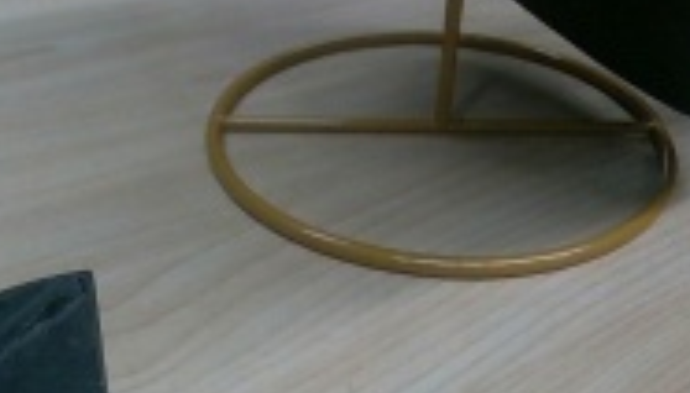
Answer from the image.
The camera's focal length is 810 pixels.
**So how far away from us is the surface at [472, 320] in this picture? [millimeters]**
205mm.

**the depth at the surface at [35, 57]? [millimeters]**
332mm.

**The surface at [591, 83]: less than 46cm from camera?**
Yes.

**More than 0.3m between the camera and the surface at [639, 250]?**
No.

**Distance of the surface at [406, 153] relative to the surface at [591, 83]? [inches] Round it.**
4in.

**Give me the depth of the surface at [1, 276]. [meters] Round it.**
0.22m.

